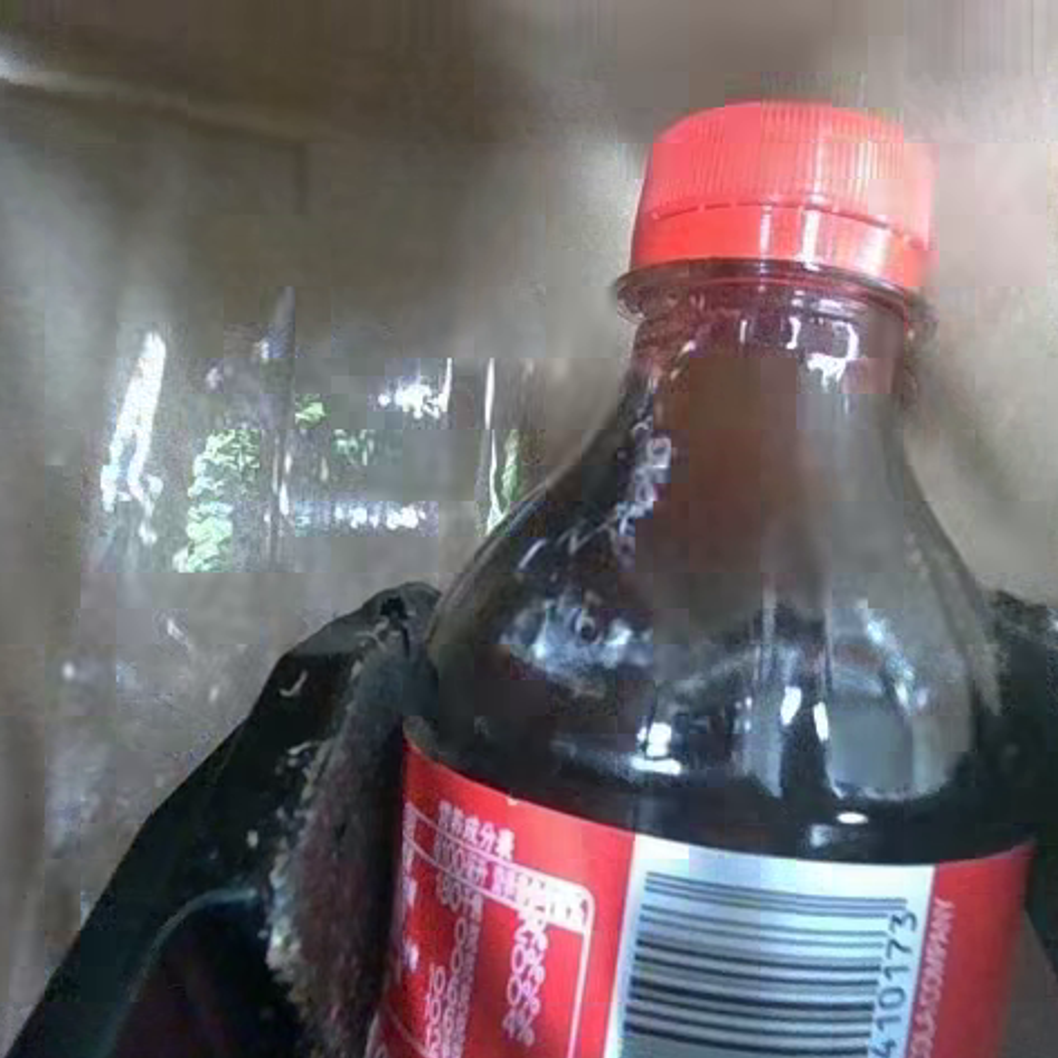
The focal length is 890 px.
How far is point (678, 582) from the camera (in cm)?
6.9
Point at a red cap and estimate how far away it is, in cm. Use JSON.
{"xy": [813, 184], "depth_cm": 7.3}
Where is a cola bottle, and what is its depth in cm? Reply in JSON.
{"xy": [714, 766], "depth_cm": 6.1}
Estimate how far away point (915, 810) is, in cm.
6.5
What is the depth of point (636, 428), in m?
0.08
